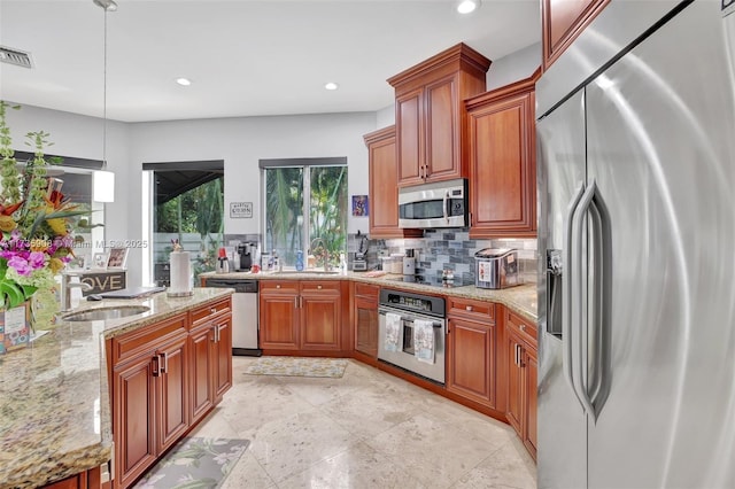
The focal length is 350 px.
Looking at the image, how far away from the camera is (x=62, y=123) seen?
421cm

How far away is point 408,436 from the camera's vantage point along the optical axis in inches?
90.7

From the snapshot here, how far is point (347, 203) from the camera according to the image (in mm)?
4504

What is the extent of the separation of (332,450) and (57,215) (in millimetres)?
1867

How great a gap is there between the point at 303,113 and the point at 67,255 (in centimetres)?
342

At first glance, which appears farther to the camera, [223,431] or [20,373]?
[223,431]

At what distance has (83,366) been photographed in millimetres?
1139

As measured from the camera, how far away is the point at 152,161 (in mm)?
4699

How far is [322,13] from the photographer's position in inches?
97.0

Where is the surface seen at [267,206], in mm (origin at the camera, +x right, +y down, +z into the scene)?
(-1329, -509, 4664)

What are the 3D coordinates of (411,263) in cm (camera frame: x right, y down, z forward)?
(48, 20, 380)

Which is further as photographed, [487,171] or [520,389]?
[487,171]

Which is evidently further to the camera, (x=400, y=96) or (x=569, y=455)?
(x=400, y=96)

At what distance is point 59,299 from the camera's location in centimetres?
202

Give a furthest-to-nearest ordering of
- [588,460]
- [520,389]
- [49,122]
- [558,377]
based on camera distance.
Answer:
1. [49,122]
2. [520,389]
3. [558,377]
4. [588,460]

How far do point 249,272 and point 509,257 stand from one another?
113 inches

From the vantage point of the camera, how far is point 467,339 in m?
2.65

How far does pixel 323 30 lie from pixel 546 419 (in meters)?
2.83

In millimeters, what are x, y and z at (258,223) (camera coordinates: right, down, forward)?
(-1407, -276, 4574)

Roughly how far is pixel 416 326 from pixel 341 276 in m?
1.19

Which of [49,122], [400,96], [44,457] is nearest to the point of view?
[44,457]

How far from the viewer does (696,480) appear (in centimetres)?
65

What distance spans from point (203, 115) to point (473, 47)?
3321 millimetres
